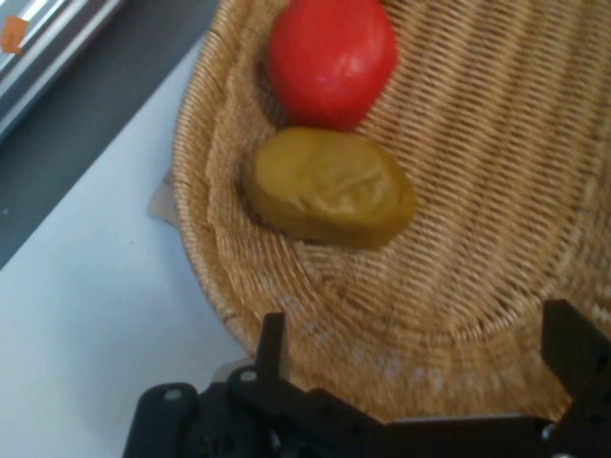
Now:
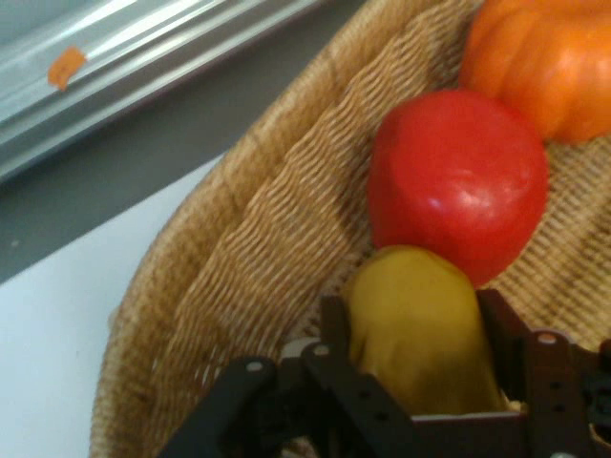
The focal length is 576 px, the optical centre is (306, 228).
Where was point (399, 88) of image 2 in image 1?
out of view
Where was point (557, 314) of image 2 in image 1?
[465, 100]
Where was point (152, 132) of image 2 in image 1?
[103, 66]
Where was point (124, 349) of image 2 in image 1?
[187, 201]
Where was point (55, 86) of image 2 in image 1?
[10, 52]
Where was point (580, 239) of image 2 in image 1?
[469, 43]
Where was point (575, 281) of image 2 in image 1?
[472, 74]
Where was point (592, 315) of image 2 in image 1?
[488, 93]
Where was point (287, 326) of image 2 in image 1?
hidden
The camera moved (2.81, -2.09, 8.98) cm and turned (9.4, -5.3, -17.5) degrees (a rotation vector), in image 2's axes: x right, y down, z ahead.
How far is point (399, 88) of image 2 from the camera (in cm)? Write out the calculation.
In image 1: out of view, so can't triangulate
Depth by eye ≈ 28.2 cm
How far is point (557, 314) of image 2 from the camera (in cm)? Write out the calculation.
In image 1: (465, 100)
Lens distortion: small
Corrected for the turn = (465, 100) rotated by (-9.4, 5.3, 17.5) degrees = (538, 255)
Disparity in y = 255 − 314 = -59 px
Pixels from centre = 255 − 228 = 27 px
Depth = (focal length × move down − pixels from centre × move ahead) / disparity = (576 × (-2.09) − 27 × 8.98) / (-59) = (-1203.84 − 242.46) / (-59) = -1446.3 / (-59) = 24.5 cm
